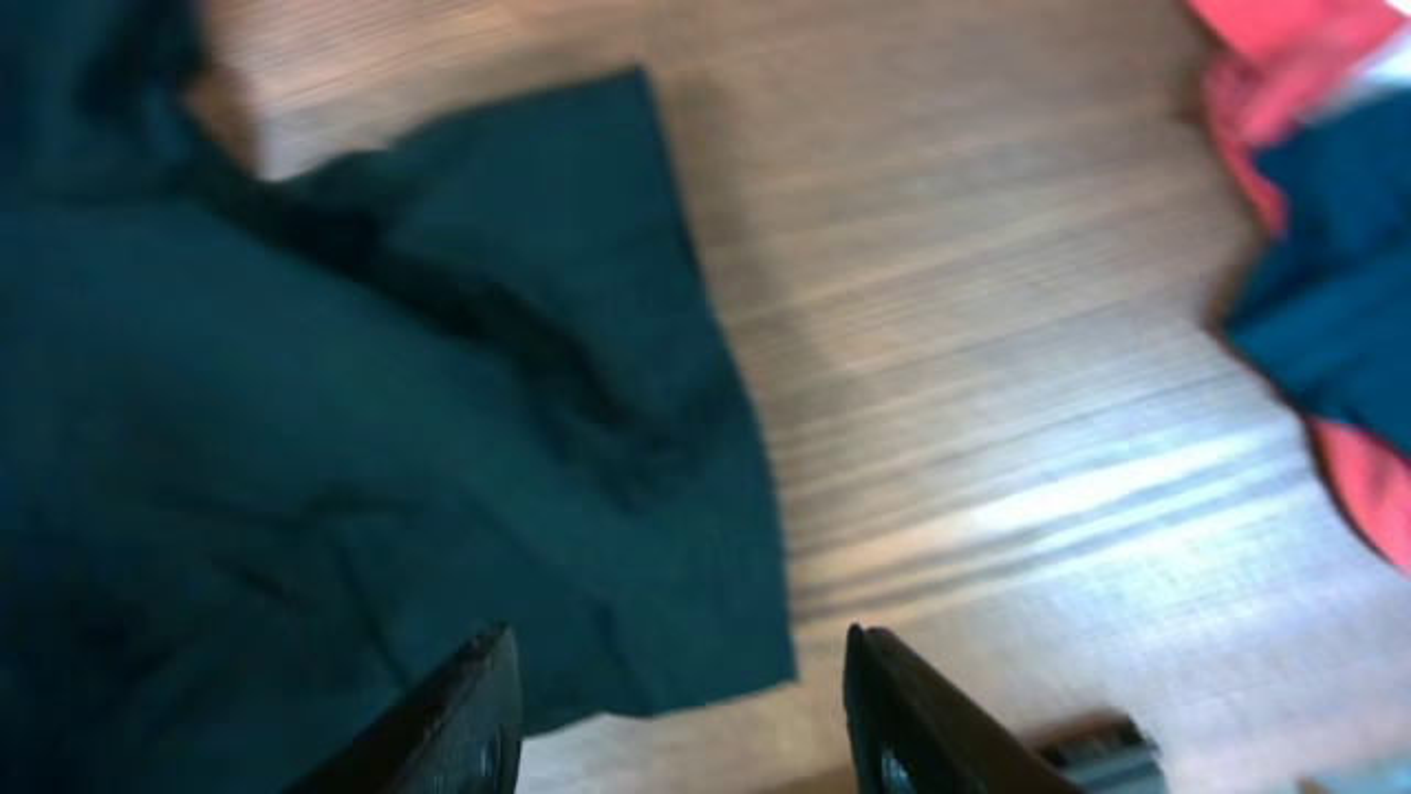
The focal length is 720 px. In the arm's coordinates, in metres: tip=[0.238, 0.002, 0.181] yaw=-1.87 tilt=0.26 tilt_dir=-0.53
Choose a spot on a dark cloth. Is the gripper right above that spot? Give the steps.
Dark cloth: pixel (1319, 318)
Going straight down, the gripper lands at: (671, 404)
Offset right in the picture ≈ 0.242 m
Offset up in the picture ≈ 0.035 m
Picture right, in the arm's axes = (cos(yaw), sin(yaw)) = (cos(-1.87), sin(-1.87)) = (-0.295, -0.956)
Picture up, in the arm's axes = (-sin(yaw), cos(yaw)) = (0.956, -0.295)
Move = offset right * picture right + offset up * picture up = 0.242 * (-0.295, -0.956) + 0.035 * (0.956, -0.295) = (-0.038, -0.242) m
Target = tip + move = (0.238, 0.002) + (-0.038, -0.242) = (0.200, -0.240) m
Length of the move = sqrt((-0.038)^2 + (-0.242)^2) = 0.245 m
Lined up (within 0.02 m)? 0.245 >= 0.02, so no
